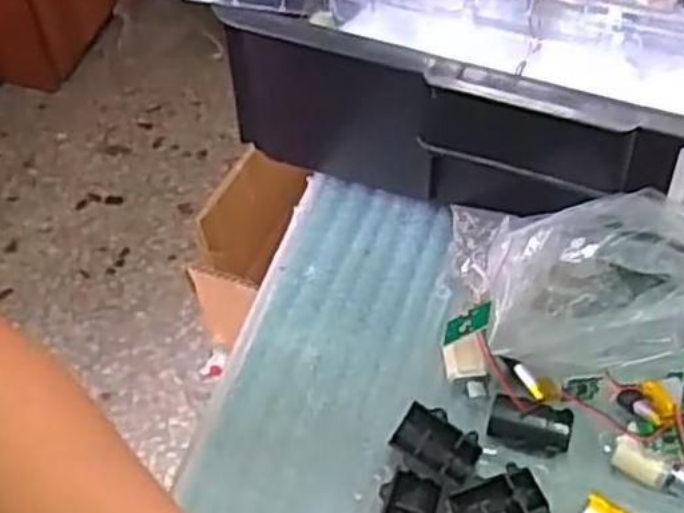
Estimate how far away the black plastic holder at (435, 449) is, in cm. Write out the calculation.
Edge pixels: (401, 420), (474, 471)
Real size ≈ 3.9 cm
Size in pixels = √((474 − 401)² + (471 − 420)²) = 89 px
Focal length ≈ 880 px
Depth = focal length × real size / size in pixels = 880 × 3.9 / 89 = 38.6 cm
